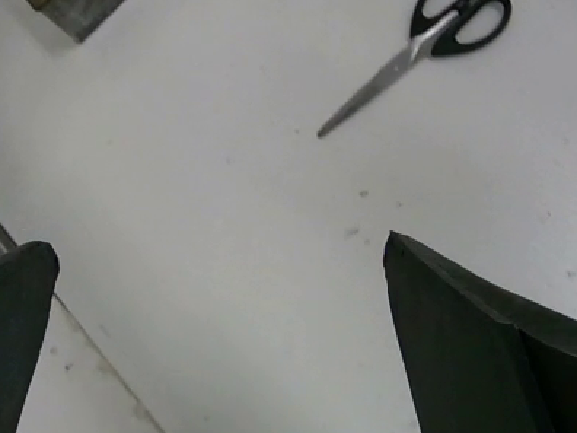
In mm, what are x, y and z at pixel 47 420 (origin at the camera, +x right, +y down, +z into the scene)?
(-173, 146, 407)

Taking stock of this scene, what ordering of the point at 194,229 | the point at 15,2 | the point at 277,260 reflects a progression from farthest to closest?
the point at 15,2, the point at 194,229, the point at 277,260

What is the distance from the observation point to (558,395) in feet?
0.240

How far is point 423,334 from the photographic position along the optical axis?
0.406 feet

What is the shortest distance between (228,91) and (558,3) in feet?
0.786

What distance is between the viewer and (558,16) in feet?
1.266

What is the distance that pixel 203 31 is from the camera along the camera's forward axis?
1.560 ft

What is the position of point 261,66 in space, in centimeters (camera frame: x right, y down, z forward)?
(-2.1, -11.8, 44.6)

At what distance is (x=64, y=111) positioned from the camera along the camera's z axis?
49.6 centimetres

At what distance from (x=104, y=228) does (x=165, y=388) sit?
0.135m

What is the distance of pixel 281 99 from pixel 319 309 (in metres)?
0.159

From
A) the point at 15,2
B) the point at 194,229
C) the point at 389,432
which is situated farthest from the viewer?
the point at 15,2

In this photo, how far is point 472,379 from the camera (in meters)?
0.099

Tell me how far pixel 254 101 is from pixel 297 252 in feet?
0.414

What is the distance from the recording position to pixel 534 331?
0.088m

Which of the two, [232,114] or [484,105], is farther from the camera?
[232,114]

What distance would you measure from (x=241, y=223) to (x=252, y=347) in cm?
8.6

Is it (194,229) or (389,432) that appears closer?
(389,432)

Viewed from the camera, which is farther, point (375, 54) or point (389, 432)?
point (375, 54)

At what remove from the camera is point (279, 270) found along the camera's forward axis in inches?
15.42

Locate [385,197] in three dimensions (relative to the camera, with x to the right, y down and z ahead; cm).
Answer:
(6.3, -1.3, 38.5)

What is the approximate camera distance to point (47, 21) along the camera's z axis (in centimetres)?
54.2
